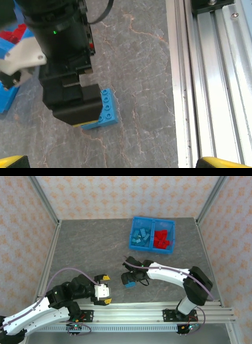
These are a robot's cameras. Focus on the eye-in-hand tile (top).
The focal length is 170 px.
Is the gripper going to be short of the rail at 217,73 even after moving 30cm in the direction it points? no
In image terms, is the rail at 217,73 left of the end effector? no
